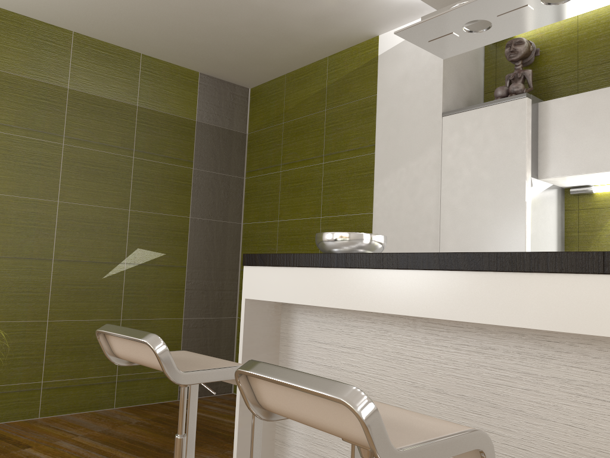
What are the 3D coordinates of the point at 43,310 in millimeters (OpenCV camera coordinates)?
(-1809, 563, 3659)

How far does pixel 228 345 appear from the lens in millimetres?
4623

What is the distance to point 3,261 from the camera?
11.5 ft

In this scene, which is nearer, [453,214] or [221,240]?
[453,214]

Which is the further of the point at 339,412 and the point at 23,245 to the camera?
the point at 23,245

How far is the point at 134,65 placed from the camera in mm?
4161

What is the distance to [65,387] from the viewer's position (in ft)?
12.3

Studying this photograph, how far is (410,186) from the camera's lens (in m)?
3.37

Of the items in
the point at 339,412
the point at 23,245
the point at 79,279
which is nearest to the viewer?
the point at 339,412

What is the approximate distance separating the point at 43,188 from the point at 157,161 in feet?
2.94

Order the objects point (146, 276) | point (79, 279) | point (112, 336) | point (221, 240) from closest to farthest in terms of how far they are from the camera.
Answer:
point (112, 336) < point (79, 279) < point (146, 276) < point (221, 240)

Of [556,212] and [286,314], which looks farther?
[556,212]

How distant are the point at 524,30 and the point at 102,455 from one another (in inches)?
117

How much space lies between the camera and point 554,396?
4.85 ft

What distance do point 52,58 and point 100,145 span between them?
678 mm

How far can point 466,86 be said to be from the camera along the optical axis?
135 inches

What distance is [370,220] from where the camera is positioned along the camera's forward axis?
3.60 meters

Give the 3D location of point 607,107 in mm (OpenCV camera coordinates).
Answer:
(1519, -608, 2649)

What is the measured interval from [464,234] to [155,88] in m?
2.72

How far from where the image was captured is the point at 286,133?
14.4 ft

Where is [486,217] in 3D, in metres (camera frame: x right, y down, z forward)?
(1.02, -0.06, 2.95)

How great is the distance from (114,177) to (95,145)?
0.27 meters

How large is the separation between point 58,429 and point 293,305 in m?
2.07
